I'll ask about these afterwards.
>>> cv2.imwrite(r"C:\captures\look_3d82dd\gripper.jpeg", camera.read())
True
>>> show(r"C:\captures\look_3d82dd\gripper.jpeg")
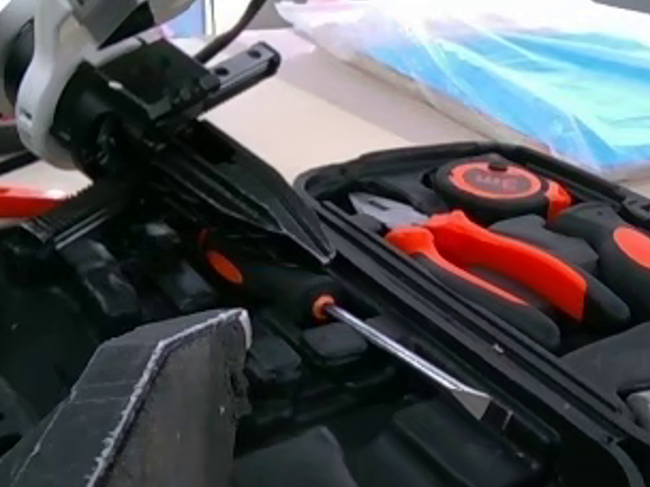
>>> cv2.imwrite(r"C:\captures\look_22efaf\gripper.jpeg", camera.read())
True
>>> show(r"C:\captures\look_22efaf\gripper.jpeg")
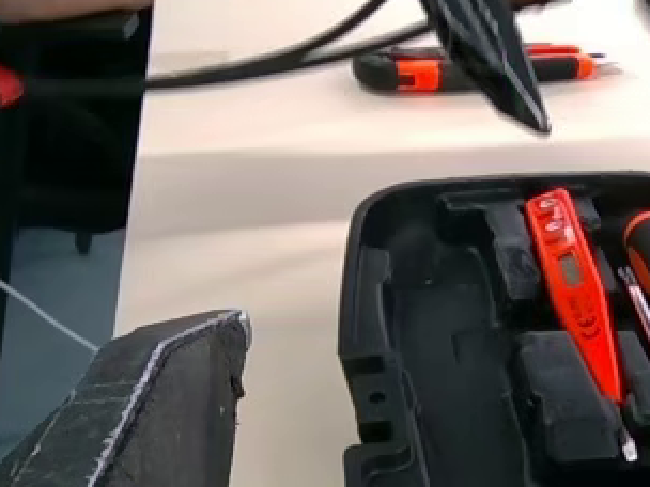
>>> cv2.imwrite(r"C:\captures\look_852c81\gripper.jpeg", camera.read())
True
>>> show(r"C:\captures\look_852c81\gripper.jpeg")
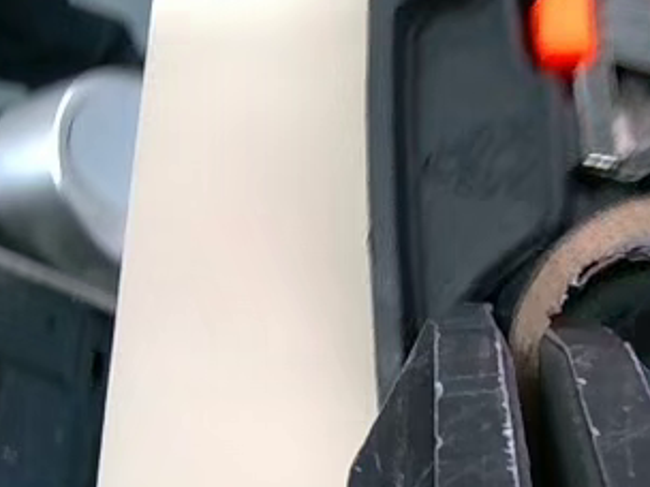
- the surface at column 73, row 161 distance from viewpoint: 0.349 m
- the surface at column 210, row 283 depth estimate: 0.153 m
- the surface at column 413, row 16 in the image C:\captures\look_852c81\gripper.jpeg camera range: 0.126 m
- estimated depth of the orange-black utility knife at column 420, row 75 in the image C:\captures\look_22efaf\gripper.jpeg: 0.456 m
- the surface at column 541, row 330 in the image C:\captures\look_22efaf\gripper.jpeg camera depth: 0.270 m
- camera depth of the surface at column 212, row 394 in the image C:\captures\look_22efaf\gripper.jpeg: 0.090 m
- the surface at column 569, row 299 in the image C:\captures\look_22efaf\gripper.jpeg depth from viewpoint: 0.257 m
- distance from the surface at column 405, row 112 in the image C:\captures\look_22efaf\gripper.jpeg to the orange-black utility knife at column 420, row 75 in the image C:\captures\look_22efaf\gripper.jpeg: 0.025 m
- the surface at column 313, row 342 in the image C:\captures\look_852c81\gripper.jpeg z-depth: 0.141 m
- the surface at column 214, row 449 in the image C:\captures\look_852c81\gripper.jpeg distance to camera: 0.140 m
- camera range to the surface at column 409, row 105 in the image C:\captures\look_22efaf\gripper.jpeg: 0.452 m
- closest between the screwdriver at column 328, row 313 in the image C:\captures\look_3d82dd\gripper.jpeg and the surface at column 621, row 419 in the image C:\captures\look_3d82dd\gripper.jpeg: The surface at column 621, row 419 in the image C:\captures\look_3d82dd\gripper.jpeg
